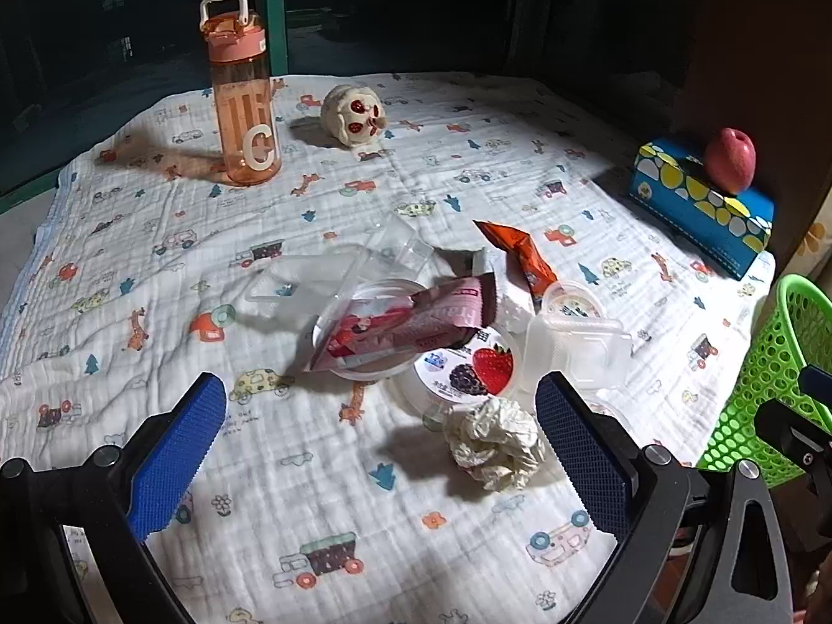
Jaw opening for the skull-shaped toy seen at (354, 116)?
About 9.3 cm
Between the skull-shaped toy seen at (354, 116) and the pink wrapper seen at (410, 328), what's closest to the camera?
The pink wrapper
